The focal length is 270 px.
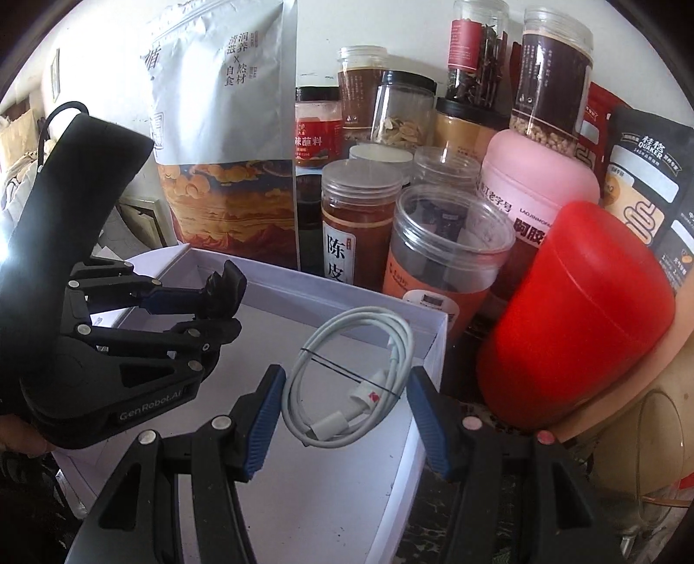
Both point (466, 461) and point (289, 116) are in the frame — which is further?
point (289, 116)

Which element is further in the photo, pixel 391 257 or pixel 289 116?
pixel 391 257

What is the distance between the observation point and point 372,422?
0.106 m

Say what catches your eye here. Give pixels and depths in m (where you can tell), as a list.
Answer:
- pink canister [538,187]: 0.135 m
- coiled white cable [351,378]

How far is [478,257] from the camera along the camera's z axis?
0.466 feet

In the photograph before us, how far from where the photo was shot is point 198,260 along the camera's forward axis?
0.219m

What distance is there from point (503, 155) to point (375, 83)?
0.162 meters

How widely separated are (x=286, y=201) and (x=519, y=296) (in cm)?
17.6

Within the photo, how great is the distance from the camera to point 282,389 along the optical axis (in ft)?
0.365

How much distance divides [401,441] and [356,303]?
10.3 cm

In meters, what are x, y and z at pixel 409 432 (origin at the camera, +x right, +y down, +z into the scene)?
(0.045, 0.091, 0.164)

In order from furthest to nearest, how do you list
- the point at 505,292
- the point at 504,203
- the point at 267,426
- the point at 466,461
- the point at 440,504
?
1. the point at 505,292
2. the point at 504,203
3. the point at 440,504
4. the point at 267,426
5. the point at 466,461

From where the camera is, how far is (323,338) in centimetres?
13.1

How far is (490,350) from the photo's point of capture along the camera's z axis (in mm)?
177

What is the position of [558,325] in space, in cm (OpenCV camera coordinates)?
(11.5, 1.4, 11.0)

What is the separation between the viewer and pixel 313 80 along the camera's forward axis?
27.2cm

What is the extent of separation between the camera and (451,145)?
213mm

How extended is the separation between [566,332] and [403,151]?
20.4 cm
